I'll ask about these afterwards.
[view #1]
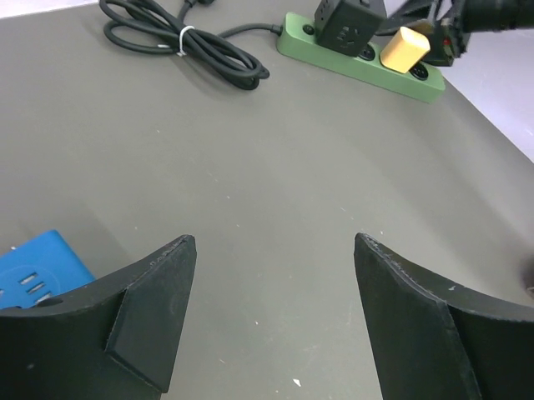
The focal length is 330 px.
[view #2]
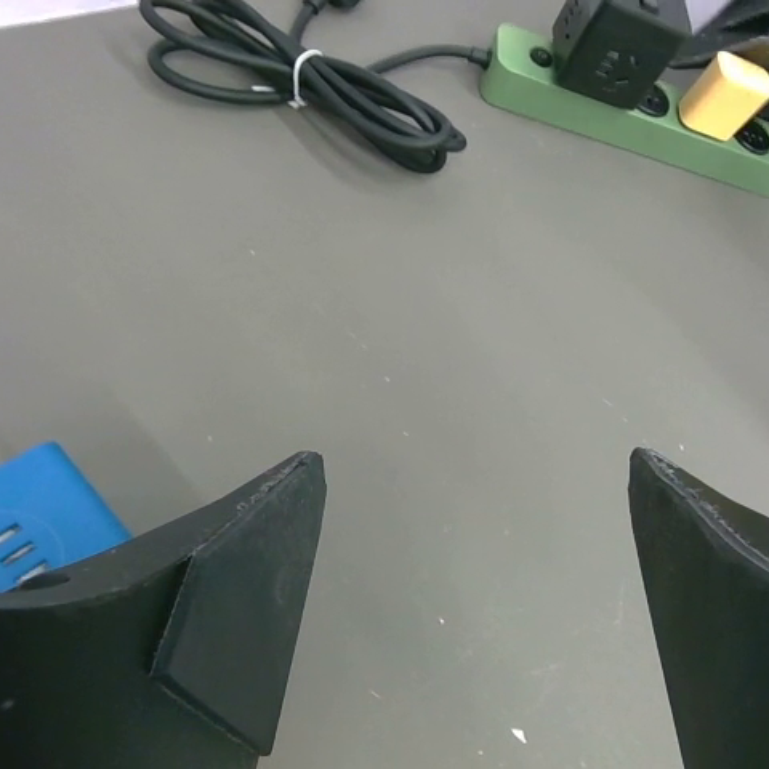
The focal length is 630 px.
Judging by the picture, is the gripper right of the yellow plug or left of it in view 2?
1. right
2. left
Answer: 2. left
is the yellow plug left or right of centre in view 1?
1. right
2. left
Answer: 1. right
